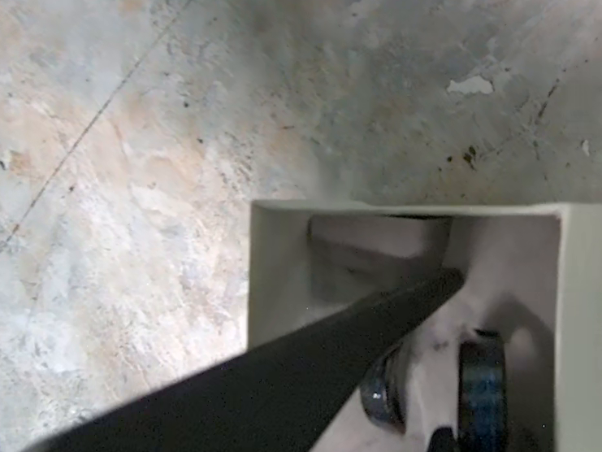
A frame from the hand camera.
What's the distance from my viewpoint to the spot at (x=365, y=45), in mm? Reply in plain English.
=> The depth of the spot at (x=365, y=45) is 142 mm.
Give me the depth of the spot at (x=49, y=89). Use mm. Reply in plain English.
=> From where the picture was taken, the spot at (x=49, y=89) is about 191 mm away.
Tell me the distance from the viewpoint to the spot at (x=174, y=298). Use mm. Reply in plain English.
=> The range from the camera to the spot at (x=174, y=298) is 178 mm.
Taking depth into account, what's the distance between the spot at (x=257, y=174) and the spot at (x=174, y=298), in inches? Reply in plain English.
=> A straight line from the spot at (x=257, y=174) to the spot at (x=174, y=298) would be 1.7 in long.
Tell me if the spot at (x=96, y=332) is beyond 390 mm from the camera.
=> no
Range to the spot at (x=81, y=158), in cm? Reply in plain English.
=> Relative to the camera, the spot at (x=81, y=158) sits at a depth of 18.8 cm.
